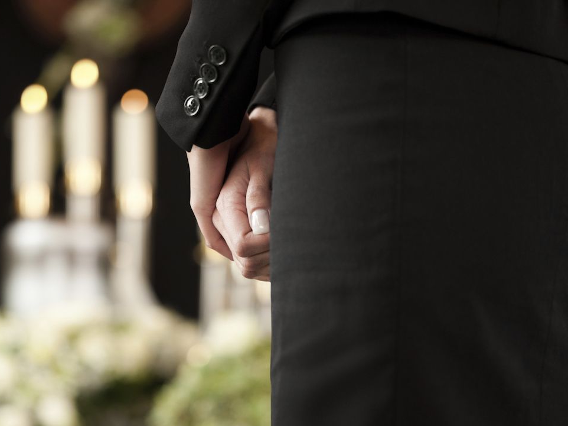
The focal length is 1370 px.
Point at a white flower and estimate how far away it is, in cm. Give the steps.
Location: (232, 332)
Edges: (204, 342), (258, 324)
Size in the image = √((258 - 204)² + (342 - 324)²) = 57 px
Actual size ≈ 7.9 cm
Distance = focal length × actual size / size in the image = 1370 × 7.9 / 57 = 189.9 cm
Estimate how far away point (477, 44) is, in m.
1.13
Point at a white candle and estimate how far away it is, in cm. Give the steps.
Location: (84, 139)
Edges: (81, 218), (86, 59)
Size in the image = √((86 - 81)² + (218 - 59)²) = 159 px
Actual size ≈ 24.8 cm
Distance = focal length × actual size / size in the image = 1370 × 24.8 / 159 = 213.7 cm
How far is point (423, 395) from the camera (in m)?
1.10
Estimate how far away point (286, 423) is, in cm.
112.7
